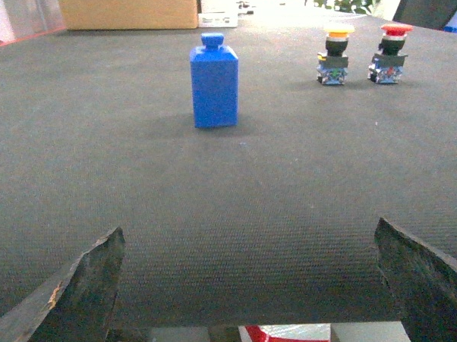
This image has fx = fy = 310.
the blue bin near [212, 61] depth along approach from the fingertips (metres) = 0.23
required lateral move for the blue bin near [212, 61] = left
